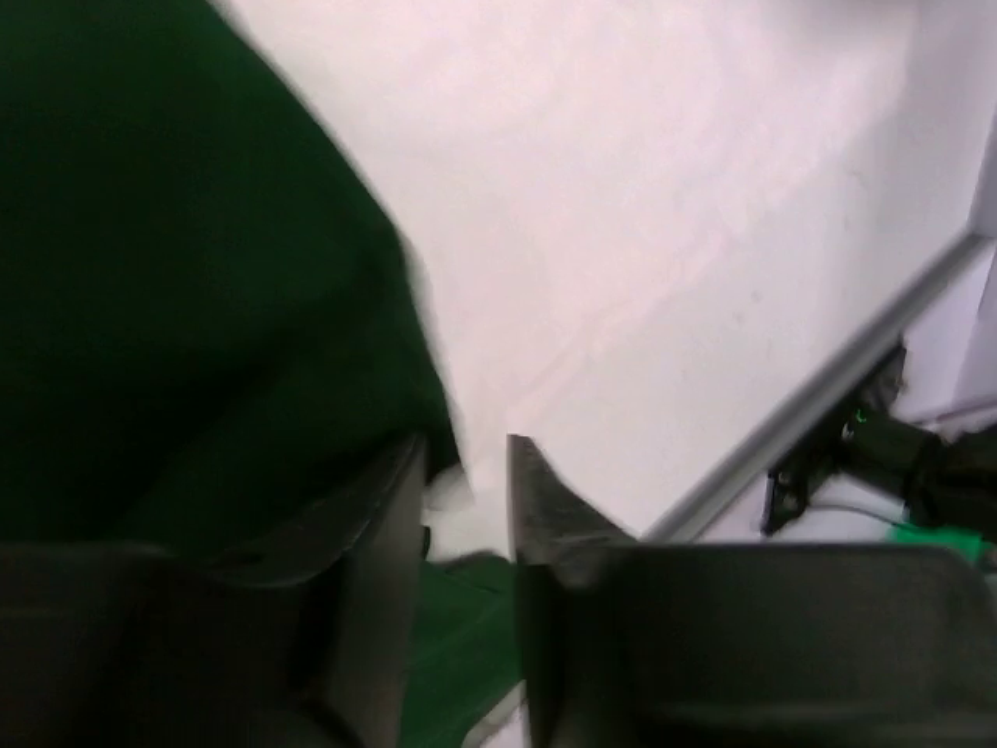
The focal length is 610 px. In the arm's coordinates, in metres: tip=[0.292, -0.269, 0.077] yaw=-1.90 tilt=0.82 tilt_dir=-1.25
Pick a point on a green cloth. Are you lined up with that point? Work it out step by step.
Green cloth: at (212, 343)
Going straight down, the gripper lands at: (408, 412)
Offset right in the image ~ -0.043 m
Offset up in the image ~ 0.026 m
Image right, in the arm's axes = (cos(yaw), sin(yaw)) = (cos(-1.90), sin(-1.90)) = (-0.323, -0.946)
Image up, in the arm's axes = (-sin(yaw), cos(yaw)) = (0.946, -0.323)
Move = offset right * image right + offset up * image up = -0.043 * (-0.323, -0.946) + 0.026 * (0.946, -0.323) = (0.038, 0.032) m
Target = tip + move = (0.292, -0.269) + (0.038, 0.032) = (0.330, -0.237) m
Distance to move = sqrt(0.038**2 + 0.032**2) = 0.050 m
Lined up (within 0.02 m)? 0.050 >= 0.02, so no
